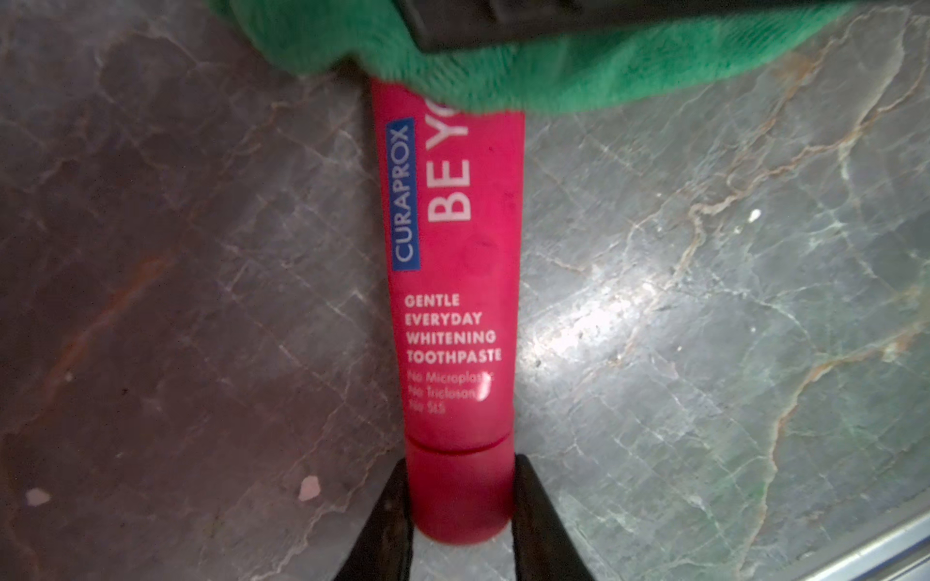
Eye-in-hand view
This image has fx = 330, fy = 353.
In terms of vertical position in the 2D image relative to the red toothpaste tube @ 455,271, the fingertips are further down.
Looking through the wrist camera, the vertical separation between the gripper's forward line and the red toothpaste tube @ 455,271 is 2.3 inches up.
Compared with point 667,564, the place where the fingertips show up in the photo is higher.
